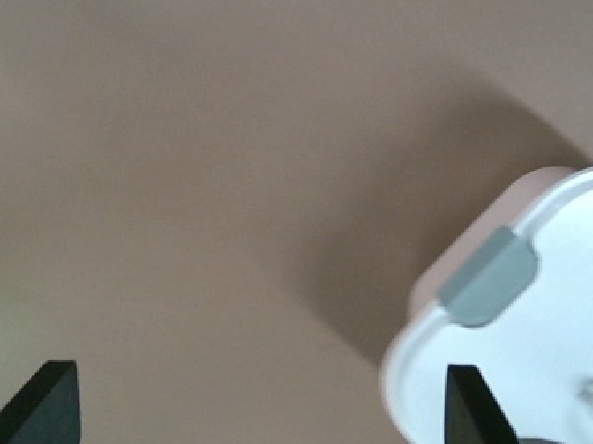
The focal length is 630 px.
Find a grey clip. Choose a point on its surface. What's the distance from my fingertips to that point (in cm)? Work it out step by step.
Where the fingertips would meet: at (261, 397), depth ≈ 16.4 cm
Grey clip: at (490, 277), depth ≈ 37.8 cm
Ahead = object depth - fingertip depth = 37.8 - 16.4 = 21.4 cm
Right of the fingertips ≈ 12.6 cm
Down from the fingertips ≈ 0.8 cm
Total distance = sqrt(ahead^2 + right^2 + down^2) = sqrt(21.4^2 + 12.6^2 + 0.8^2) = 24.8 cm
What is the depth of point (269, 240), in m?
0.558
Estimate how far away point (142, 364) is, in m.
0.601
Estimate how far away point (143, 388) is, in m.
0.607
